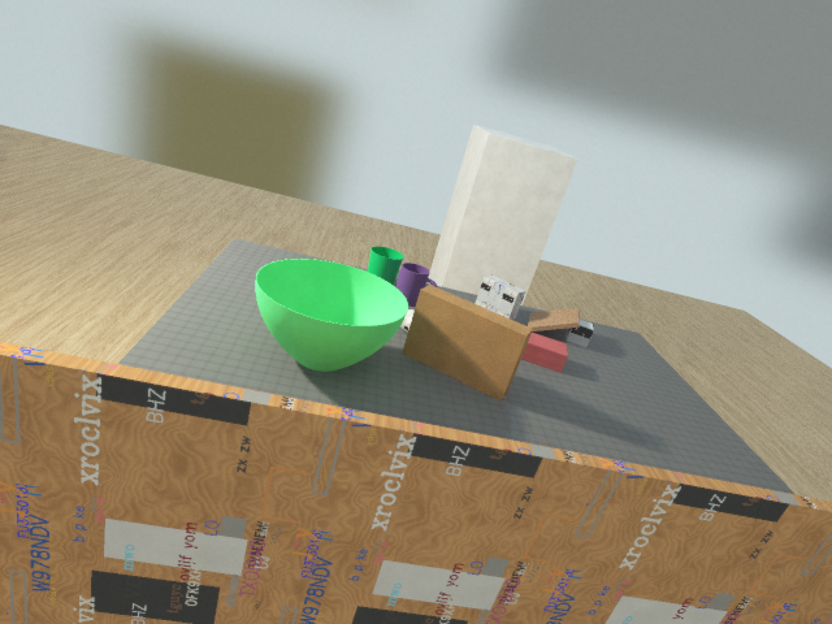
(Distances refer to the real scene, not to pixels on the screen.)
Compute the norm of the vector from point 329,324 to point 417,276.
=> About 48.3 cm
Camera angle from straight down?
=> About 67 degrees
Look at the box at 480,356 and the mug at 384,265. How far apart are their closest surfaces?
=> About 26.6 cm
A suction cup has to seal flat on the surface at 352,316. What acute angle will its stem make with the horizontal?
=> About 37 degrees
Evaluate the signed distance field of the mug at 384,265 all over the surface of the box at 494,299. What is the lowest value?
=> About 21.6 cm
